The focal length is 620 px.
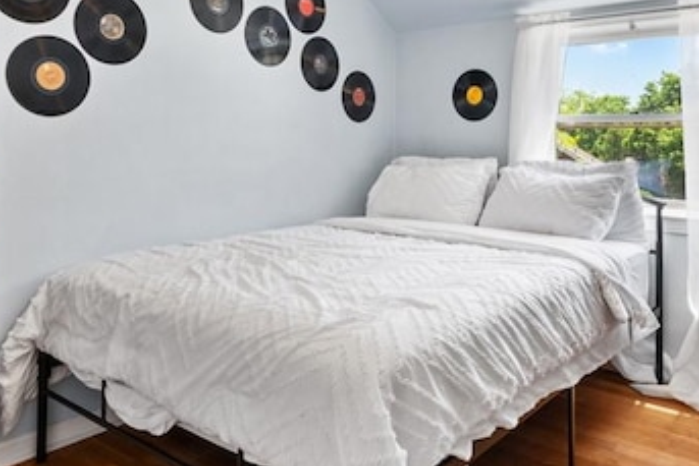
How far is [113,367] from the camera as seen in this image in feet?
6.80

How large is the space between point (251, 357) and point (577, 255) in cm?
135

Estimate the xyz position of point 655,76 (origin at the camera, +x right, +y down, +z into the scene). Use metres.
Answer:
(1.66, -0.85, 3.15)

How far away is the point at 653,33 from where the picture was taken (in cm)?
310

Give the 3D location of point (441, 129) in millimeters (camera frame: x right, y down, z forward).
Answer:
(595, -673, 3881)

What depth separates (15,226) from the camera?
7.96 feet

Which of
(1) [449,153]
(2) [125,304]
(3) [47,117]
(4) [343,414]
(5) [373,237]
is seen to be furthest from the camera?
(1) [449,153]

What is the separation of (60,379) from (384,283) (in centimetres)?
137

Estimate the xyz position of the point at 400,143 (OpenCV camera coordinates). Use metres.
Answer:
(0.35, -0.61, 4.11)

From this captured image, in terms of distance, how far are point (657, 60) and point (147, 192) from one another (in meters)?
2.69

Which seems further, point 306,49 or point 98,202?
point 306,49

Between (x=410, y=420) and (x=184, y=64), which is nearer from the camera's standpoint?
(x=410, y=420)

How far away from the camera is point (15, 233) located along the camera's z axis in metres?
2.43

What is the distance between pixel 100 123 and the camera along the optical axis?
2.62 metres

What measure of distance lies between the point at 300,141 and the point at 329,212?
19.2 inches

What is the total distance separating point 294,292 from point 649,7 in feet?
7.99

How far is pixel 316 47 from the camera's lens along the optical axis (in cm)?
346

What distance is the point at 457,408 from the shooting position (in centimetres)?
160

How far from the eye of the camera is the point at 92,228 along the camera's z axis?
104 inches

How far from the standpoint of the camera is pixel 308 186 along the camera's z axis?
355 cm

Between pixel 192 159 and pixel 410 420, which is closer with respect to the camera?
pixel 410 420

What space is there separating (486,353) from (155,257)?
1373mm

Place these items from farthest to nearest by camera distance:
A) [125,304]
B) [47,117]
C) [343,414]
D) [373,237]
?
[373,237] > [47,117] > [125,304] > [343,414]
